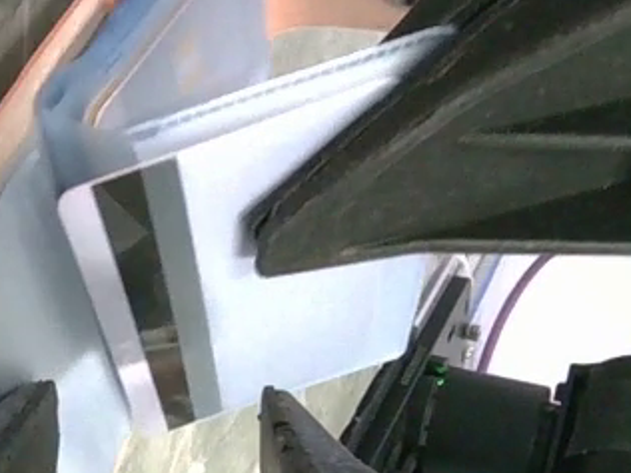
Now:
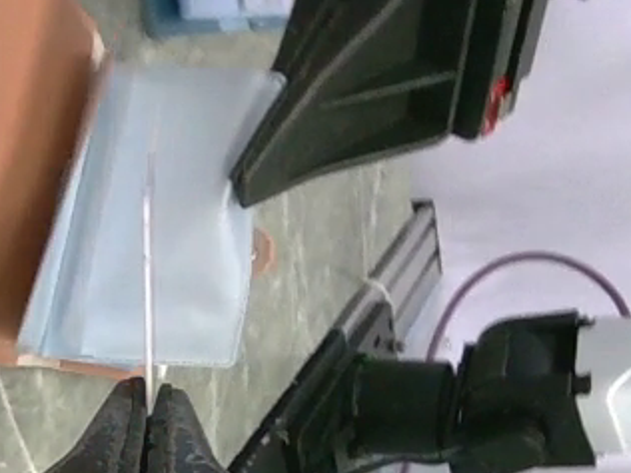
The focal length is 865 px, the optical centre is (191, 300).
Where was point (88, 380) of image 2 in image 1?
out of view
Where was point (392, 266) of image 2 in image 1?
hidden
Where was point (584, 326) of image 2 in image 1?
out of view
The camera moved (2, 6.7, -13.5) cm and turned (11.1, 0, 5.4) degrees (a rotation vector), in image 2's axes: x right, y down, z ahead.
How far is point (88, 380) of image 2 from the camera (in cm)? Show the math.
In image 1: out of view, so can't triangulate
Estimated depth ≈ 31.8 cm
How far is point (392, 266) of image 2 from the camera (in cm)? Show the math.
In image 1: hidden, so can't triangulate
Estimated depth ≈ 66.9 cm
